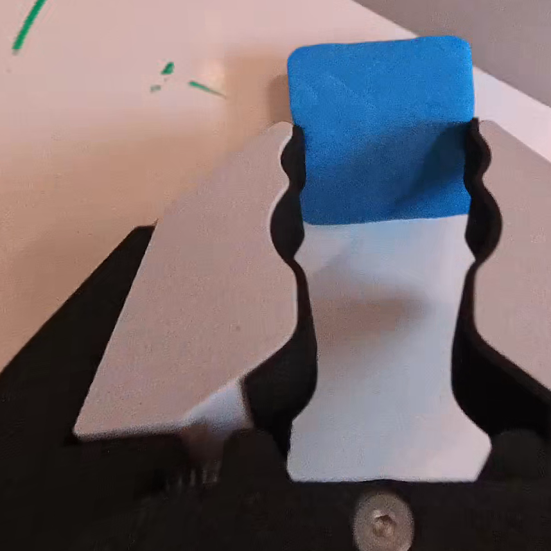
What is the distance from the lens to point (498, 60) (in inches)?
5.51

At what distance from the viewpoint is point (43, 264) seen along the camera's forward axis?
0.601 feet

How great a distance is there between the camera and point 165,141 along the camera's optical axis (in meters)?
0.166

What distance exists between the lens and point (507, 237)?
84 mm

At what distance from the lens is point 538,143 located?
0.144 meters

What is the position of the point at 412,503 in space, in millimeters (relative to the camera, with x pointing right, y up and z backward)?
(14, -22, -56)

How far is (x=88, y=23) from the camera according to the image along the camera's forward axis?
0.532ft

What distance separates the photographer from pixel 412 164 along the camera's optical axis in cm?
13.1

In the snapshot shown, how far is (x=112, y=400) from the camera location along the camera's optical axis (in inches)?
2.96

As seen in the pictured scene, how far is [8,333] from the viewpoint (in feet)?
0.625
